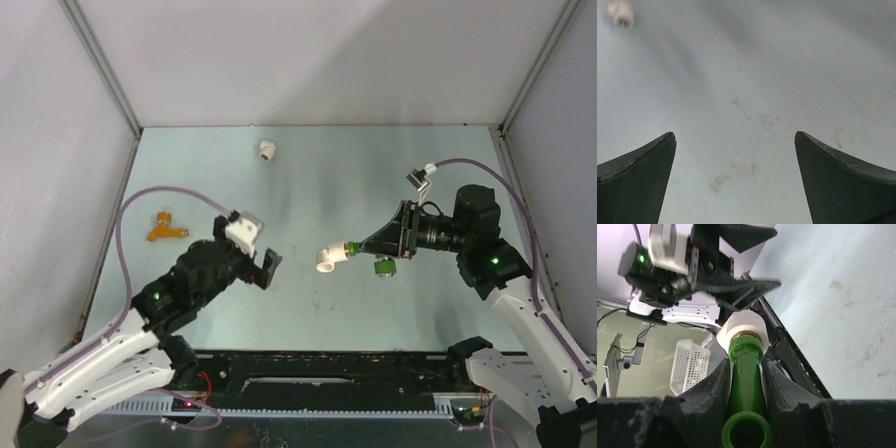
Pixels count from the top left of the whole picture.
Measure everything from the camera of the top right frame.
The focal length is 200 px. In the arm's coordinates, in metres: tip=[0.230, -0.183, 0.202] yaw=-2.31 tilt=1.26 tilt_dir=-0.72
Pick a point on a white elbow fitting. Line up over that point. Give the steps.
White elbow fitting: pixel (621, 13)
Spot straight below the gripper: (741, 167)
Gap right in the picture ≈ -0.253 m
Gap up in the picture ≈ 0.310 m
Picture right, in the arm's axes = (cos(yaw), sin(yaw)) = (cos(-2.31), sin(-2.31)) = (-0.674, -0.739)
Picture up, in the arm's axes = (-sin(yaw), cos(yaw)) = (0.739, -0.674)
Move = gap right × picture right + gap up × picture up = -0.253 × (-0.674, -0.739) + 0.310 × (0.739, -0.674) = (0.400, -0.022) m
New position = tip + move = (0.230, -0.183) + (0.400, -0.022) = (0.630, -0.205) m
Distance to move = √(0.400² + (-0.022)²) = 0.401 m
Lined up before the move (within 0.02 m)? 0.401 ≥ 0.02, so no
